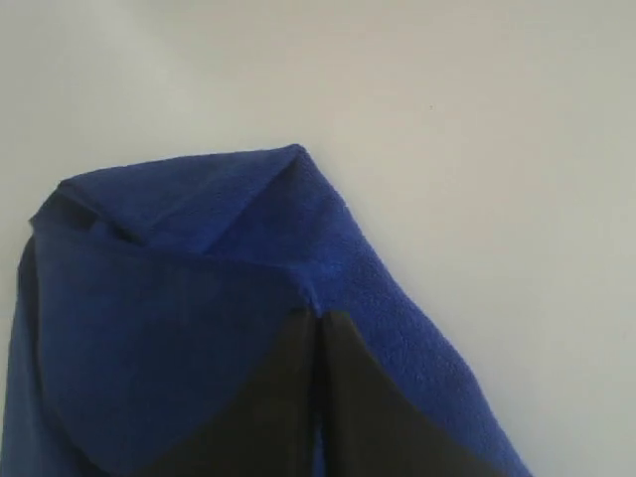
### Guess how far point (392, 327) is from the lens.
Roughly 18.9cm.

### What's the distance from my viewpoint to point (477, 204)?
Roughly 22.5cm.

### Which one is less deep in the scene, point (62, 401) or point (375, 430)?
Point (375, 430).

### Estimate depth: point (493, 286).
Roughly 21.1cm.

### Quick one: point (194, 17) or point (483, 423), which is farther out from the camera?
Point (194, 17).

### If you measured straight from point (493, 286) to point (477, 204) with a ruler, what would you get?
Roughly 3.8cm.

